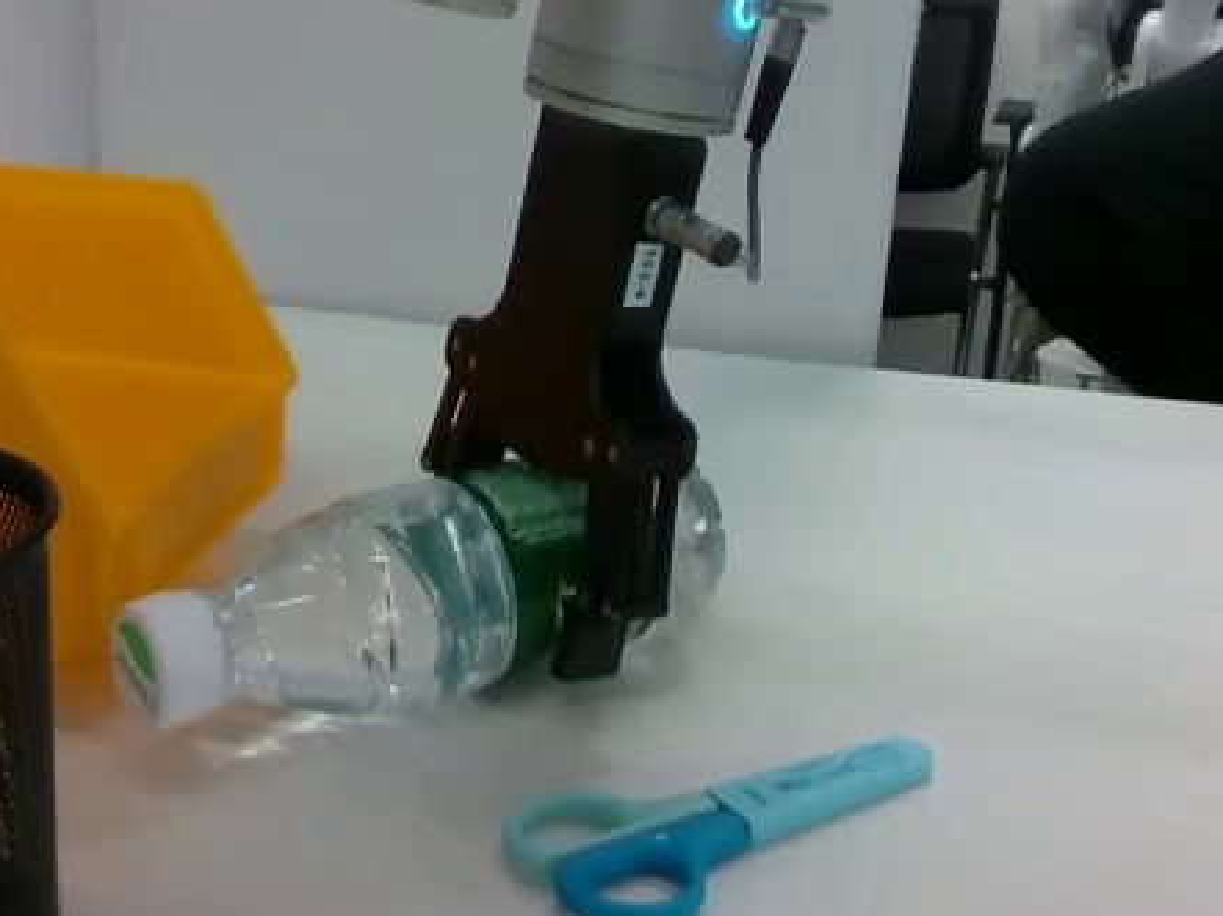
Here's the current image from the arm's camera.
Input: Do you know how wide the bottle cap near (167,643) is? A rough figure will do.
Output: 3 cm
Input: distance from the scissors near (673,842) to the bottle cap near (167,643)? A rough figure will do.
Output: 13 cm
